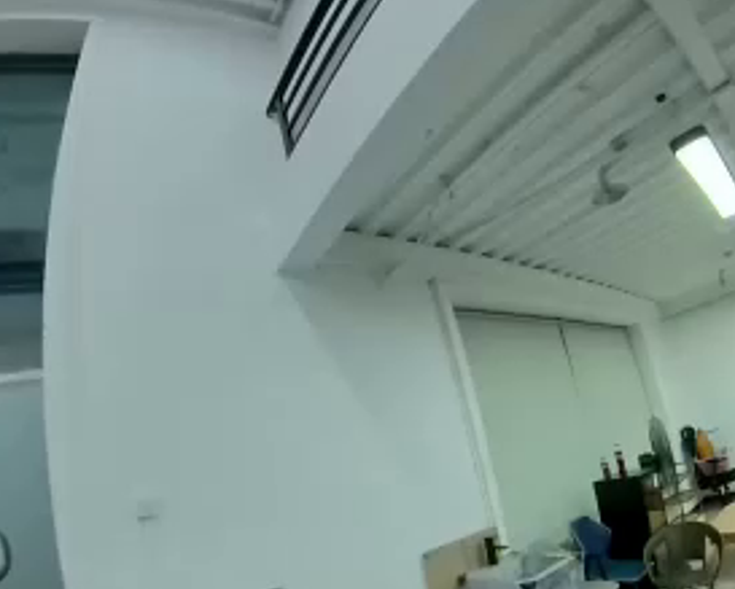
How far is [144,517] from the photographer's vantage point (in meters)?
1.295

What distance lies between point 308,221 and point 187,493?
4.275 feet

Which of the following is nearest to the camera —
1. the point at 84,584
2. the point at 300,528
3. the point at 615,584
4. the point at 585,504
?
the point at 84,584

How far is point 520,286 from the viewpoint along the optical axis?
11.080 feet

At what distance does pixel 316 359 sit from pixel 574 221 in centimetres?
210.2

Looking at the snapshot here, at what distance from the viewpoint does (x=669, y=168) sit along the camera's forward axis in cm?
234.6

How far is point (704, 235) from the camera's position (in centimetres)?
329.2

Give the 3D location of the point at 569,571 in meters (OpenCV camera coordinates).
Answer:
(1.079, 1.350, 1.654)

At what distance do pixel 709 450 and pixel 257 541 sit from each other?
5354 mm

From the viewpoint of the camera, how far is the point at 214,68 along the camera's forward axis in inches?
107.32

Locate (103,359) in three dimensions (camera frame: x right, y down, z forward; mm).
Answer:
(-1109, 223, 1516)

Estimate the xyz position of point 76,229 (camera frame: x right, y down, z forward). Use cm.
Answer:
(-134.7, -37.3, 171.3)

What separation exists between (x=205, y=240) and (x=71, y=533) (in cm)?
149.7

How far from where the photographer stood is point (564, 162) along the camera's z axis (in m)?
2.225

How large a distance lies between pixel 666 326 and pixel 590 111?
449.8 centimetres

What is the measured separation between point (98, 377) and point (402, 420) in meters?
1.541

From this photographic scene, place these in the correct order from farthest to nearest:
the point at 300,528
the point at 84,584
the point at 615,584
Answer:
the point at 615,584 > the point at 300,528 > the point at 84,584

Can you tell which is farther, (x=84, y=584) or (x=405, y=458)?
(x=405, y=458)

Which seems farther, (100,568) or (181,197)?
(181,197)

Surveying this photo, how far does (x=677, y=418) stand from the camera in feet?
14.432

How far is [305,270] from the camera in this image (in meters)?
2.252

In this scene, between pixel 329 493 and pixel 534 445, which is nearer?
pixel 329 493

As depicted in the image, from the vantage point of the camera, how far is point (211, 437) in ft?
5.246
